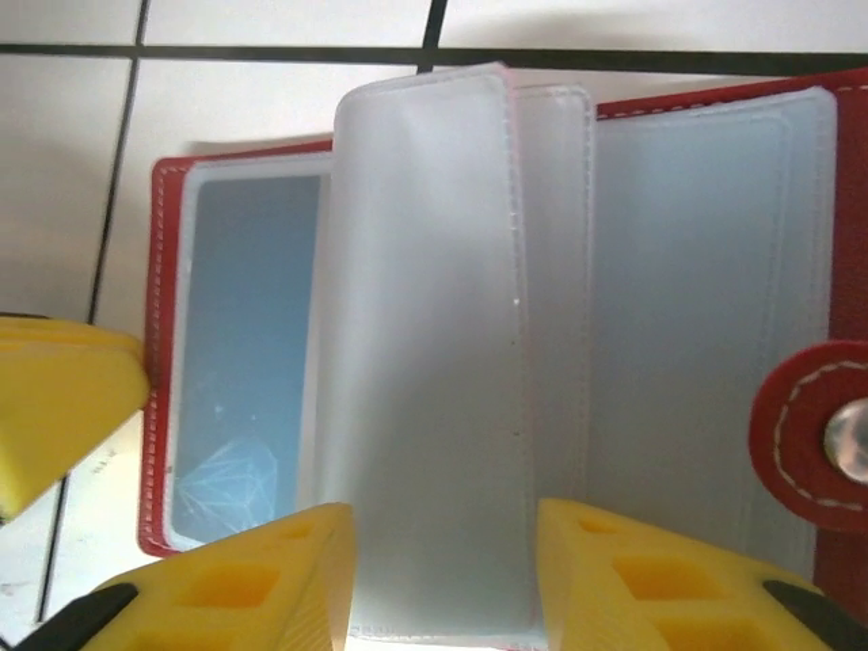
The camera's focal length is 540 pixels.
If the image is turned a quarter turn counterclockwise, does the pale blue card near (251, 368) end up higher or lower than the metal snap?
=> lower
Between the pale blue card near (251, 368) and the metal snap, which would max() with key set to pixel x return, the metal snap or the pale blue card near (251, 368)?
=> the metal snap
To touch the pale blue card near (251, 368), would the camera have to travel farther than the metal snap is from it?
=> yes
